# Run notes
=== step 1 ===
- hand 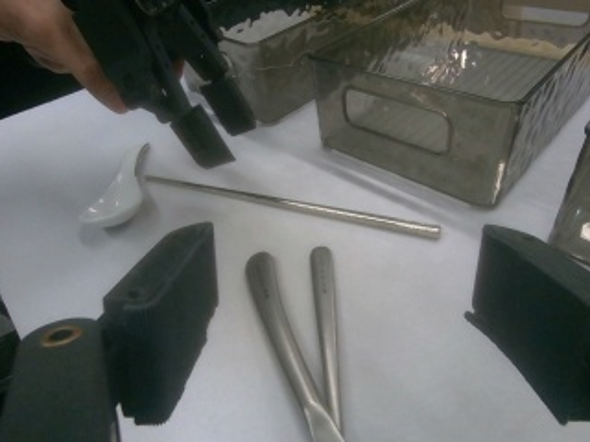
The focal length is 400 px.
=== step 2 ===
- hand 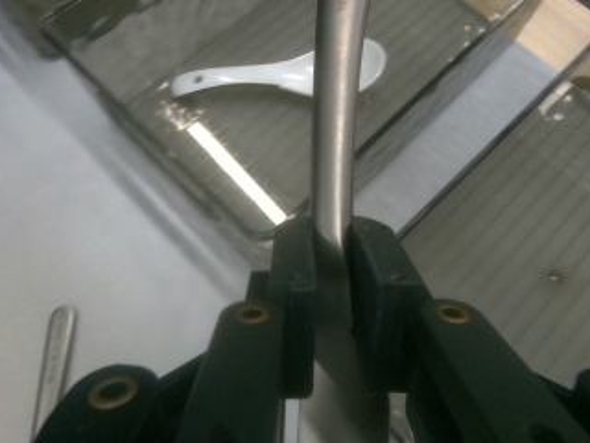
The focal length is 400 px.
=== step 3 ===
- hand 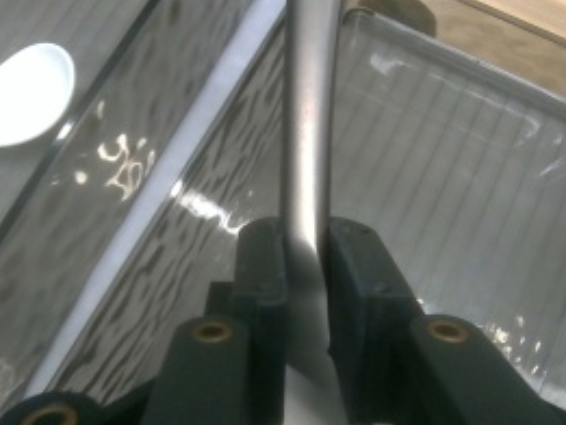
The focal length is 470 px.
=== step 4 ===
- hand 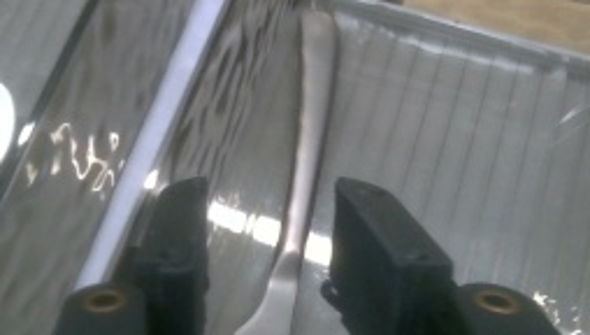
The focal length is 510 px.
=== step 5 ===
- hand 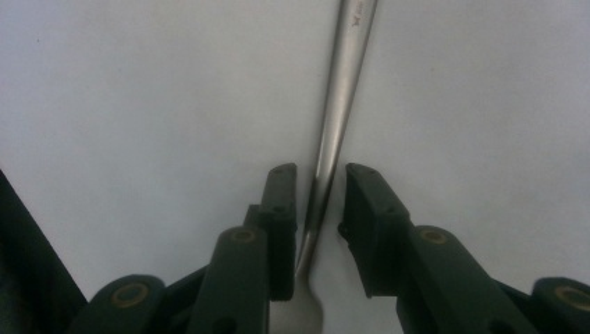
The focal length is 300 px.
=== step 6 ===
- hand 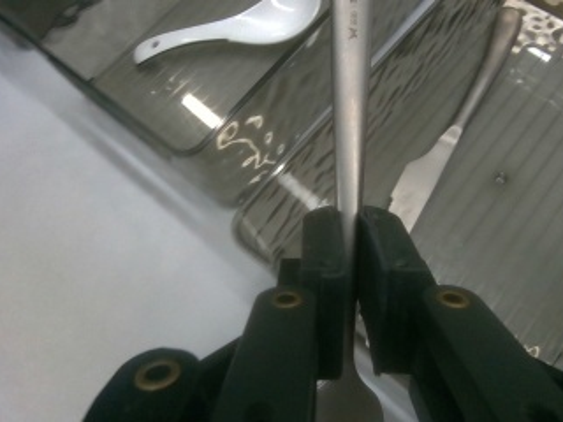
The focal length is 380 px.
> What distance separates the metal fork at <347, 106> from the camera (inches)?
3.4 in
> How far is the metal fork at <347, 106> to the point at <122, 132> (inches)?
8.7 in
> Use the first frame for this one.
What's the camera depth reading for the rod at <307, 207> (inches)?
11.1 in
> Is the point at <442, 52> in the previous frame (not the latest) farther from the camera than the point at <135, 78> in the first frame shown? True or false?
False
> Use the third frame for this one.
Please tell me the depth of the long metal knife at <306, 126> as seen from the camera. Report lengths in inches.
3.5 in
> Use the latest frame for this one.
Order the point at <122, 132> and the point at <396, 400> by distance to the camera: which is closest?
The point at <396, 400>
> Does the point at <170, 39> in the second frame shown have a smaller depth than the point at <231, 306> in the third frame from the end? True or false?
False
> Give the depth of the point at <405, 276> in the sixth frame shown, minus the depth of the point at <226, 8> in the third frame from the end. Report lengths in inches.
-2.9 in
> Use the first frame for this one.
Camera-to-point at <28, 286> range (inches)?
10.5 in
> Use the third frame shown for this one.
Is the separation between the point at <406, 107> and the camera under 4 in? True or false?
False
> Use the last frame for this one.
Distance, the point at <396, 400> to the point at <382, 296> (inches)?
5.8 in
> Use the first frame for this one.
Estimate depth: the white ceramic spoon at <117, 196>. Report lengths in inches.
12.7 in
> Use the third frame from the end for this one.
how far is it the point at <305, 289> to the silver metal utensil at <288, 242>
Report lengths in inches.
0.7 in
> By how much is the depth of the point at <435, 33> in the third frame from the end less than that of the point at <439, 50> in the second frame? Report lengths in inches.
2.1 in
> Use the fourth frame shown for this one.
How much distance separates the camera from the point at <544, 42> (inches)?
8.8 in
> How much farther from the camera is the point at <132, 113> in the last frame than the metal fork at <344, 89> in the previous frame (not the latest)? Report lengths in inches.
6.3 in
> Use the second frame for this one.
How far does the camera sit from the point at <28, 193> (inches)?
9.4 in
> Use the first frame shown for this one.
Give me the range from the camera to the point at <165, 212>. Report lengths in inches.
12.0 in
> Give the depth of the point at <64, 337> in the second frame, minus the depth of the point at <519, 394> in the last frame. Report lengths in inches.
6.5 in
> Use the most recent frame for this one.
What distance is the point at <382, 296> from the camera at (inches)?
2.8 in
